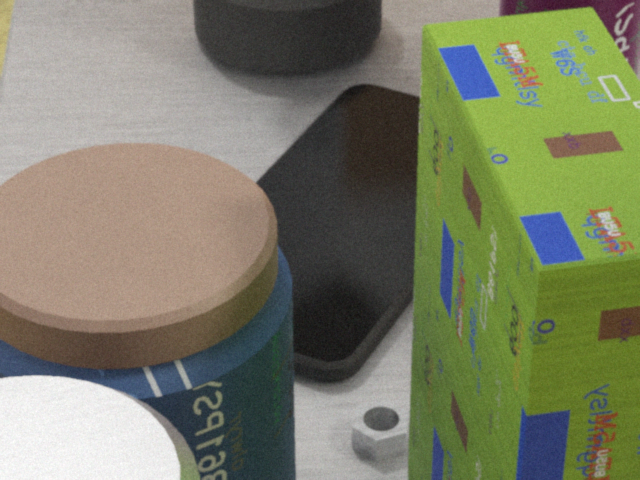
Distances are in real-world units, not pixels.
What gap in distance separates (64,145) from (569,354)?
1.104ft

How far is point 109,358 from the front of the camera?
15.78 inches

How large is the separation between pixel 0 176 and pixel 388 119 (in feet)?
0.468

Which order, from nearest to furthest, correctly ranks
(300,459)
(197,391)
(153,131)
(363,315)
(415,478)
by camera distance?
1. (197,391)
2. (415,478)
3. (300,459)
4. (363,315)
5. (153,131)

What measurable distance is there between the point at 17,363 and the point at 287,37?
0.917ft

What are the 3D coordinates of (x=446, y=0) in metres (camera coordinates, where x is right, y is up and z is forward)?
(0.053, 0.100, 0.723)

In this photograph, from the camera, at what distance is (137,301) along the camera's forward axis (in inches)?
15.82

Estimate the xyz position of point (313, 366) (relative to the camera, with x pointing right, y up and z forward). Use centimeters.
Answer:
(-0.2, -3.9, 52.8)

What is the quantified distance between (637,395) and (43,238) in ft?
0.504

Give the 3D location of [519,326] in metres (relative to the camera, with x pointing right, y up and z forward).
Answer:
(0.040, -0.017, 0.344)

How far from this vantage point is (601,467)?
1.182 ft

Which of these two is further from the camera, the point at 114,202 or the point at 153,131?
the point at 153,131

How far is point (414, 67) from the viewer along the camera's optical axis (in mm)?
681

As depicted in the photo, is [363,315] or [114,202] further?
[363,315]

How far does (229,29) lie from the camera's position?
668 mm

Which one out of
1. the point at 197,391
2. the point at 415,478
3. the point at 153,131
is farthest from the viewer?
the point at 153,131

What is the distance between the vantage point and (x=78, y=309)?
0.400m

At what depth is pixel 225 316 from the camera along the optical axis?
40.7cm

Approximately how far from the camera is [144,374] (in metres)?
0.406

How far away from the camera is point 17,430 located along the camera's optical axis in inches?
14.04

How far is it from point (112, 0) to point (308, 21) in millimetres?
107

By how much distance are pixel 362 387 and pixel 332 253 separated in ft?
0.191
